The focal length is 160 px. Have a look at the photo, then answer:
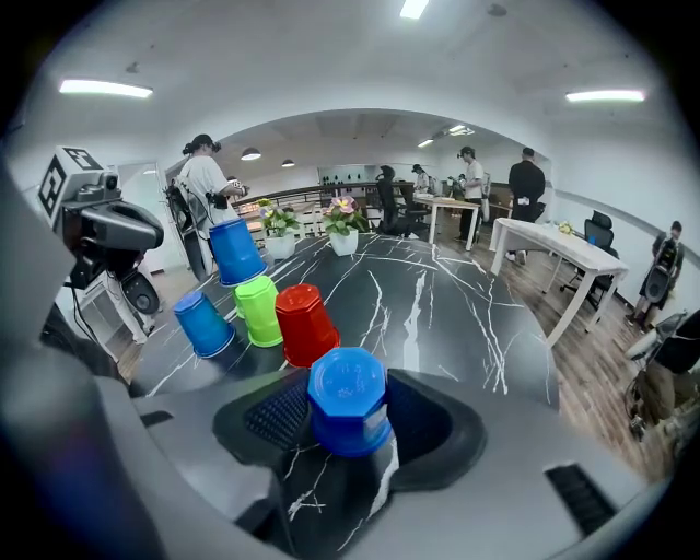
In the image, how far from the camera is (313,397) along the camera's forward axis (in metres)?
0.092

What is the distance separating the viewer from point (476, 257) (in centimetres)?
214.6

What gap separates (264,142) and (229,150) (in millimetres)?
835

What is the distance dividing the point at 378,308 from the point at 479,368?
0.160 m

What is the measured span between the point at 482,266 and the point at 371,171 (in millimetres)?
4304

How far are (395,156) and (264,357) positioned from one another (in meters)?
4.796

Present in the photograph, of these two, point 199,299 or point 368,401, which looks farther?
point 199,299

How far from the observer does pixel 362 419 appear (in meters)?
0.084

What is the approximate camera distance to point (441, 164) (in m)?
3.507

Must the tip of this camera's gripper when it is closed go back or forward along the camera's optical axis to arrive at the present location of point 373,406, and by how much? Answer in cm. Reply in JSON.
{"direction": "back", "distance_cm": 1.9}

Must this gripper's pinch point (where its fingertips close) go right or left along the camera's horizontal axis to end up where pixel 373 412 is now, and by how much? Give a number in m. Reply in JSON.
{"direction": "right", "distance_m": 0.022}

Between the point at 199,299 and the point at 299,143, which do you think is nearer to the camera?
the point at 199,299

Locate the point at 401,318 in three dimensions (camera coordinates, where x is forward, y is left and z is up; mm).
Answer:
(235, -76, -48)

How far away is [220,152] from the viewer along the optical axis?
2576mm

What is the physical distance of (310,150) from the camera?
125.61 inches

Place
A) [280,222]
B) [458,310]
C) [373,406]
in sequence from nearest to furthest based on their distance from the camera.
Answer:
1. [373,406]
2. [458,310]
3. [280,222]

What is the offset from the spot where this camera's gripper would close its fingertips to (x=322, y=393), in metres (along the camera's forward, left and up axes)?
(-0.012, 0.011, -0.015)

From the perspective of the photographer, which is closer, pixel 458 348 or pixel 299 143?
pixel 458 348

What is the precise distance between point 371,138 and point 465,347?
4.653 metres

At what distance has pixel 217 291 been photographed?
0.339 m

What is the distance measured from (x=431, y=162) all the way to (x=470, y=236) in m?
2.748

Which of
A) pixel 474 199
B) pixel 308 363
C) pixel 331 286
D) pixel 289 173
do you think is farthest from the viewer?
pixel 289 173

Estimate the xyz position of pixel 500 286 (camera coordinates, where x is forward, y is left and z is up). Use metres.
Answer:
(0.282, -0.320, 0.001)

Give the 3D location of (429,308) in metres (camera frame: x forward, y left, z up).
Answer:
(0.247, -0.125, -0.036)

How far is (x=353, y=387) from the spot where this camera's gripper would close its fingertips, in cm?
1.8

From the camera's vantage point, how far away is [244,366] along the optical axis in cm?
17.6

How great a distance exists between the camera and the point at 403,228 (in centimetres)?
203.7
